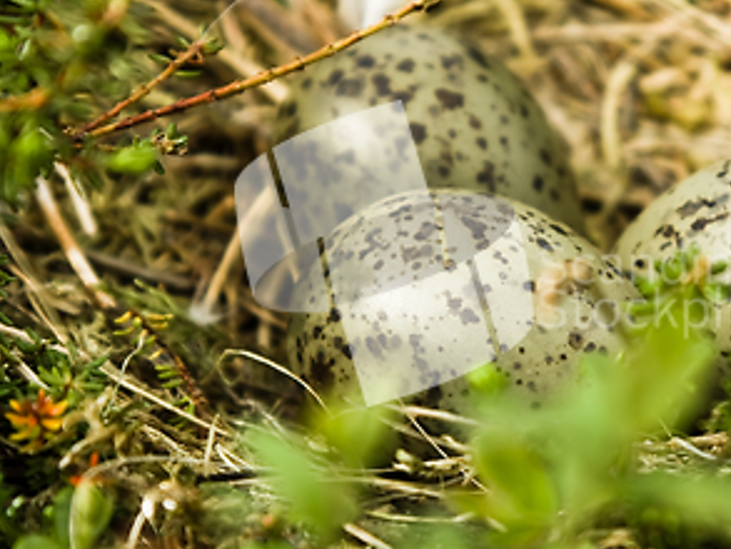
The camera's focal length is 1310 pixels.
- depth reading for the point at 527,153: 9.7 inches
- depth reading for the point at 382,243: 8.4 inches
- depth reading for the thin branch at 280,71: 7.4 inches
